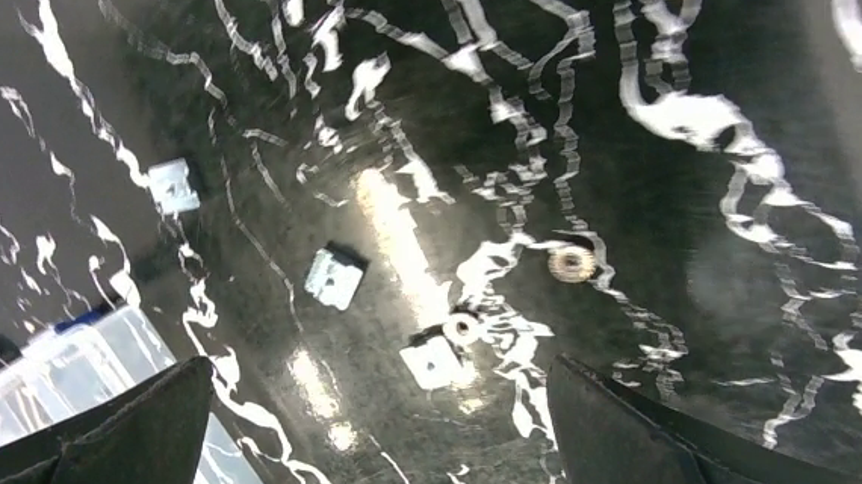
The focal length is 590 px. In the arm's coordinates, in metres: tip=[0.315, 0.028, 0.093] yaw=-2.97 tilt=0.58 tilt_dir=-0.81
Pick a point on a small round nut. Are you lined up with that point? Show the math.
Small round nut: pixel (570, 262)
Going straight down, the gripper lands at: (455, 261)
Offset right in the picture ~ 0.041 m
Offset up in the picture ~ 0.005 m
Picture right, in the arm's axes = (cos(yaw), sin(yaw)) = (cos(-2.97), sin(-2.97)) = (-0.985, -0.171)
Picture up, in the arm's axes = (-sin(yaw), cos(yaw)) = (0.171, -0.985)
Move = offset right * picture right + offset up * picture up = 0.041 * (-0.985, -0.171) + 0.005 * (0.171, -0.985) = (-0.040, -0.012) m
New position = tip + move = (0.315, 0.028) + (-0.040, -0.012) = (0.275, 0.016) m
Distance to move = sqrt((-0.040)**2 + (-0.012)**2) = 0.042 m
Lined up (within 0.02 m)? 0.042 >= 0.02, so no
